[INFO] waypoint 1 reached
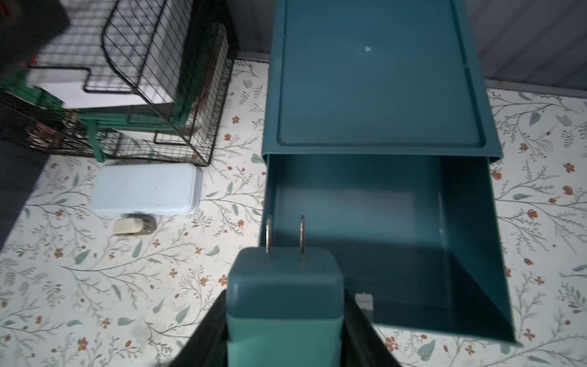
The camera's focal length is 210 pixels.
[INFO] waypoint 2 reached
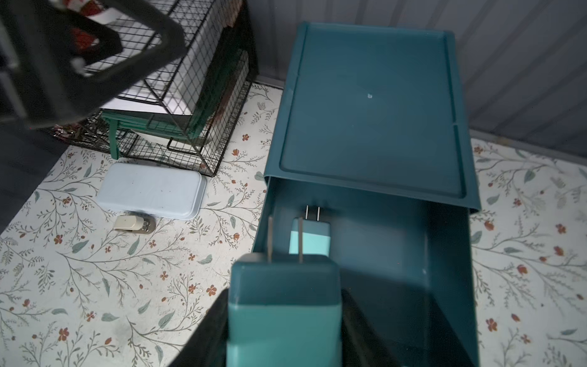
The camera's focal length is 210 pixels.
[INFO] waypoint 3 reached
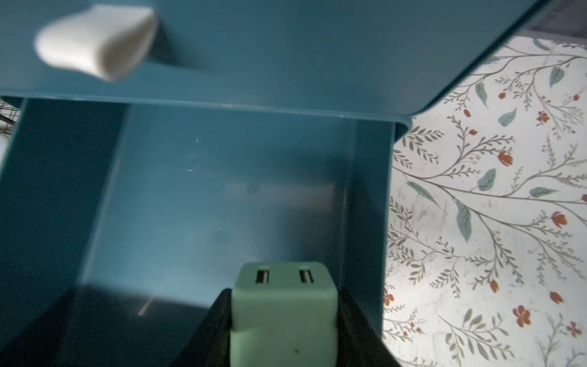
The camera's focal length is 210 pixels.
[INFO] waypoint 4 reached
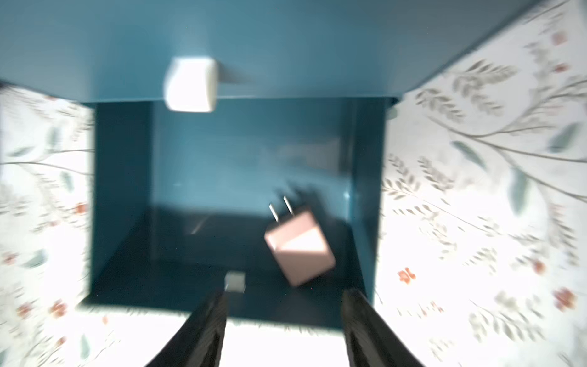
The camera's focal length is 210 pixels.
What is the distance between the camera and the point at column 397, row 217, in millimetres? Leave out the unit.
189
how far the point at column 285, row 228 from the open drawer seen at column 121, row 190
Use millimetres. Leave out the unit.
129
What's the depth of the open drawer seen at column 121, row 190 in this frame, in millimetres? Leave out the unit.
160
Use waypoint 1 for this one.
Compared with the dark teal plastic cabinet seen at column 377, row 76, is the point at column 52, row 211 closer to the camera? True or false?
false
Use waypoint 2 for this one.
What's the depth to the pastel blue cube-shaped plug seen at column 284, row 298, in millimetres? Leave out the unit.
74
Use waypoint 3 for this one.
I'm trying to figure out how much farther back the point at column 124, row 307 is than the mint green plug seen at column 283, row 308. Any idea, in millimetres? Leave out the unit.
67
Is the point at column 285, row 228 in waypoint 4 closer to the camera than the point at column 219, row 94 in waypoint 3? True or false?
false
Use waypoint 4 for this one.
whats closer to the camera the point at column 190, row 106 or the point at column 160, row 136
point at column 190, row 106
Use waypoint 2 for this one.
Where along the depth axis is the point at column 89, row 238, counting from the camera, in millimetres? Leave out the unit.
405
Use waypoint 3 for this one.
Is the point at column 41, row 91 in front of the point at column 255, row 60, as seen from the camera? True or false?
false
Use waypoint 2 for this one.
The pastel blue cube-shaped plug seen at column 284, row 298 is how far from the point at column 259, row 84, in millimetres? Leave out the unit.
537
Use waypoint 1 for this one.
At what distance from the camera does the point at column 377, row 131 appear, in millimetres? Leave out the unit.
183
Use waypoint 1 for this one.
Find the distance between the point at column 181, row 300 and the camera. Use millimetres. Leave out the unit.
361
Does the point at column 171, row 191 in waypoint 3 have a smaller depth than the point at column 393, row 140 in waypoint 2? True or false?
true
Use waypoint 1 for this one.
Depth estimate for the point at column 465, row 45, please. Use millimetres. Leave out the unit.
200
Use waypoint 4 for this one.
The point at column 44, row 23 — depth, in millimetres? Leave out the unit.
58
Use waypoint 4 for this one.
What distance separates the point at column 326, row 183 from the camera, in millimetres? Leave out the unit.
187
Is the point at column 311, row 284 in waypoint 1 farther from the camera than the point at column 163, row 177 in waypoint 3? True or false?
false
